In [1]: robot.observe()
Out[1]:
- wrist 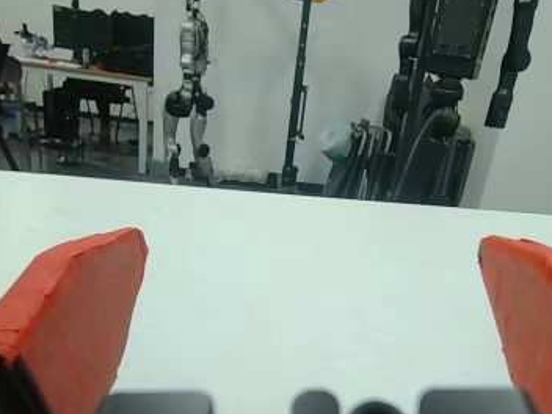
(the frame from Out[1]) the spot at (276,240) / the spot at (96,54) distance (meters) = 3.9
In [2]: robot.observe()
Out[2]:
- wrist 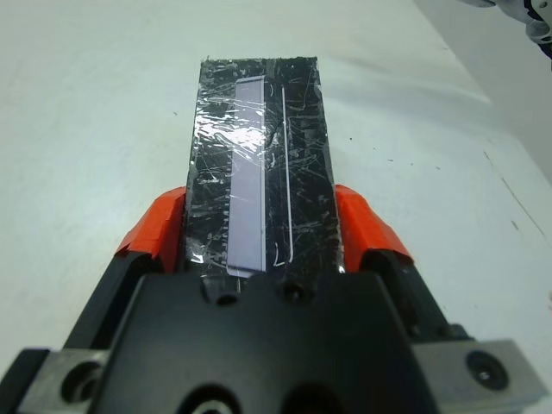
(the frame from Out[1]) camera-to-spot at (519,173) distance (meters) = 2.8
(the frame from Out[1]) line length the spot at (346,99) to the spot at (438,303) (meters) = 3.4
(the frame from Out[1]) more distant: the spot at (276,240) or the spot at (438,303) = spot at (276,240)
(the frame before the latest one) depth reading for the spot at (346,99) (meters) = 3.6
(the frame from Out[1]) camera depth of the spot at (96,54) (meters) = 4.0
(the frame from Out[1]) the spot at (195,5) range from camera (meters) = 3.5
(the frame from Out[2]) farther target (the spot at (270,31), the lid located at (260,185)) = spot at (270,31)
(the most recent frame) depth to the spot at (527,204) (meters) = 0.2
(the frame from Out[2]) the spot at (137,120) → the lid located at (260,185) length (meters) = 0.1
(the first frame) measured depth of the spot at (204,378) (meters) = 0.2
